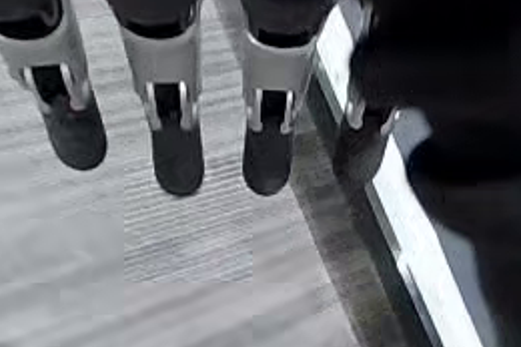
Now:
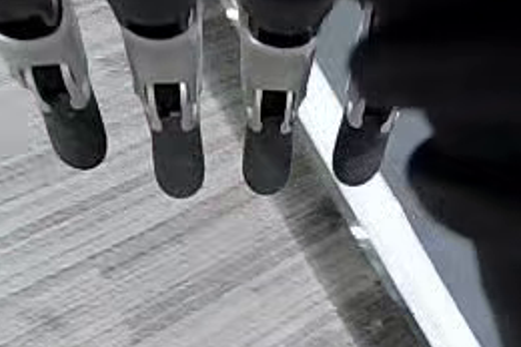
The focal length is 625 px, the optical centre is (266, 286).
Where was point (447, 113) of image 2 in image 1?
on the gripper
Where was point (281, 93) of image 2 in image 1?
on the gripper
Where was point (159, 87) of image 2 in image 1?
on the gripper
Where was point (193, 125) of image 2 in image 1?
on the gripper
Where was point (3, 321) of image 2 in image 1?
out of view
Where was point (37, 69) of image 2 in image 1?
on the gripper
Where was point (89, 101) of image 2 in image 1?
on the gripper
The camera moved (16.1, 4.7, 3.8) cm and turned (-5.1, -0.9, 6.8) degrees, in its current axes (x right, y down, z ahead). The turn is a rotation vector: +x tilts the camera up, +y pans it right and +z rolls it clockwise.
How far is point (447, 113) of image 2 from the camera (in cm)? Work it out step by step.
Same point in image 1: it moves with the camera, so can't triangulate
Depth by eye: about 6.1 cm
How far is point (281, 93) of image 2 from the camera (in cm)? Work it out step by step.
Same point in image 1: it moves with the camera, so can't triangulate
Depth by eye: about 16.4 cm
